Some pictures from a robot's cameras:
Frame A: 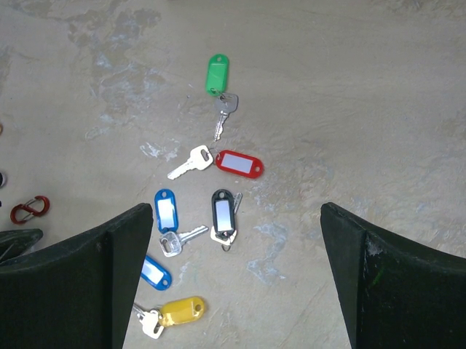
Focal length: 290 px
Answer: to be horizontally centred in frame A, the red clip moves right.
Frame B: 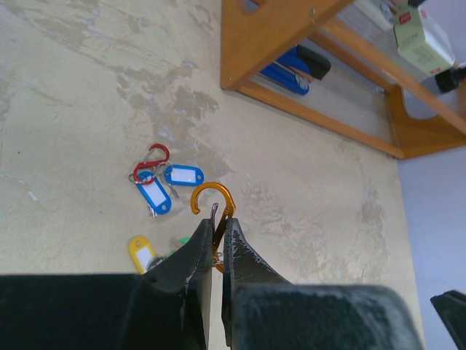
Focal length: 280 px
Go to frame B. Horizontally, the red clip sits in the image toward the left.
